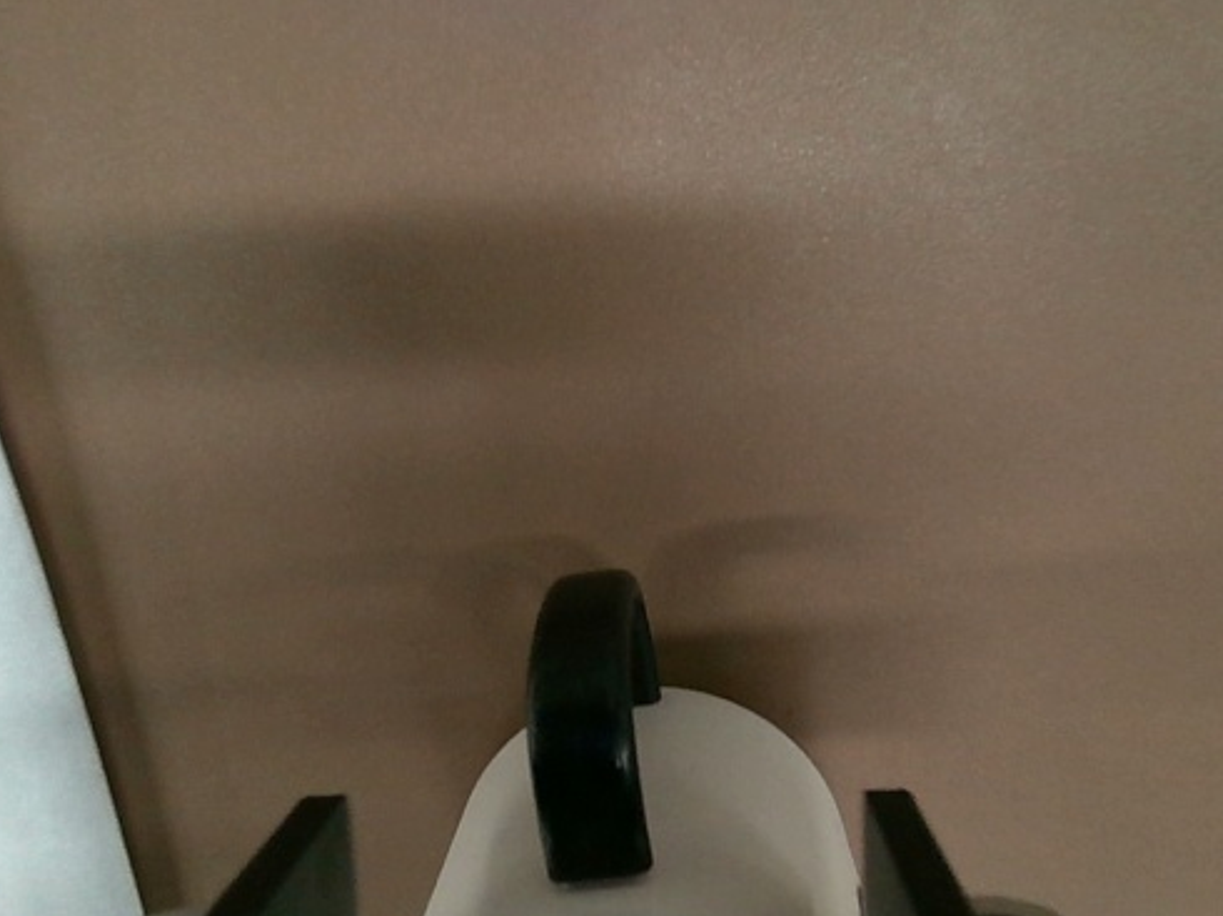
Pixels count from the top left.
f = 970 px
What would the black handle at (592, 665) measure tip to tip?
50 millimeters
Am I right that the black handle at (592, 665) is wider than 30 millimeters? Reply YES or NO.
NO
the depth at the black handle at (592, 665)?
145 millimeters
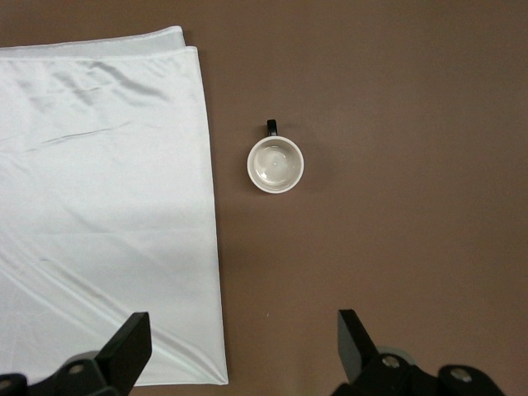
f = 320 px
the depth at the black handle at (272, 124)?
562 millimeters
